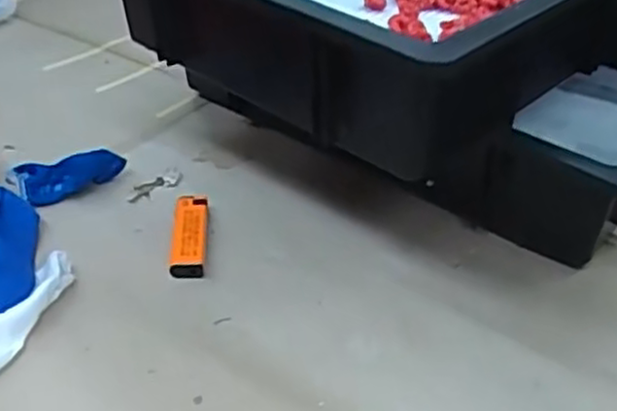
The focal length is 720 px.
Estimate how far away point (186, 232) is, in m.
0.51
